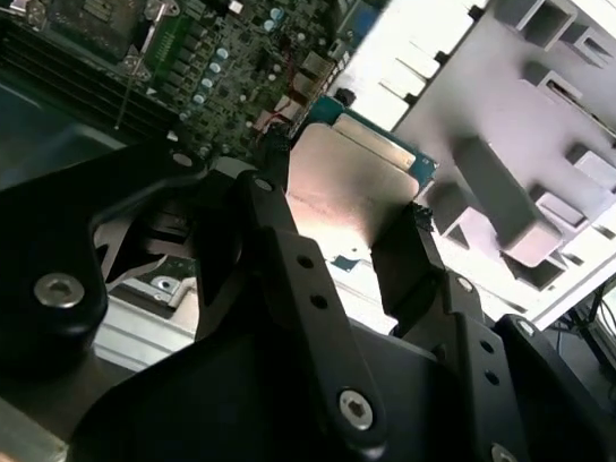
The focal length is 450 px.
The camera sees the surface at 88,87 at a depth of 34.9 cm.
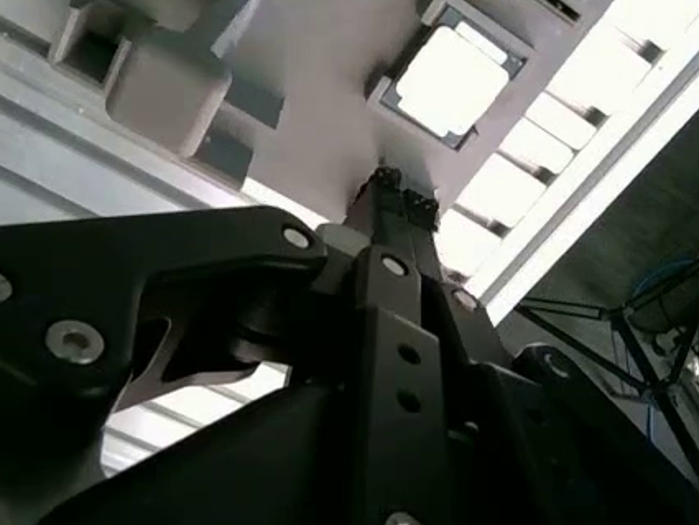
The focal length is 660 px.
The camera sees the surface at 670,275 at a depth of 131.0 cm.
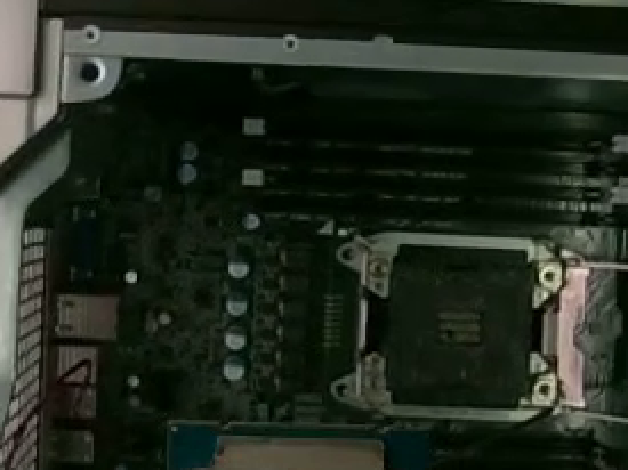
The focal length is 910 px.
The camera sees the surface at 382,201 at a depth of 37.6 cm.
